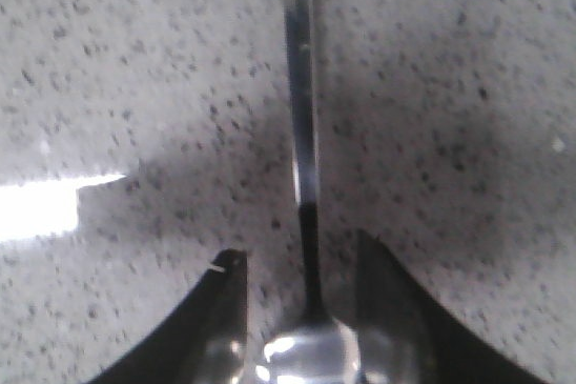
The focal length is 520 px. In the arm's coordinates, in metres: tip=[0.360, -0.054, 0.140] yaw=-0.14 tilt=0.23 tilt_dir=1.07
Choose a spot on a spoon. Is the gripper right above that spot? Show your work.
Spoon: pixel (311, 361)
Where the gripper would land: (298, 243)
Gap right in the picture ≈ 0.003 m
Gap up in the picture ≈ -0.036 m
Picture right, in the arm's axes = (cos(yaw), sin(yaw)) = (cos(-0.14), sin(-0.14)) = (0.990, -0.140)
Picture up, in the arm's axes = (-sin(yaw), cos(yaw)) = (0.140, 0.990)
Move = gap right * picture right + gap up * picture up = 0.003 * (0.990, -0.140) + (-0.036) * (0.140, 0.990) = (-0.002, -0.036) m
Target = tip + move = (0.360, -0.054) + (-0.002, -0.036) = (0.358, -0.090) m
Distance to move = sqrt((-0.002)^2 + (-0.036)^2) = 0.036 m
Lined up (within 0.02 m)? 0.036 >= 0.02, so no
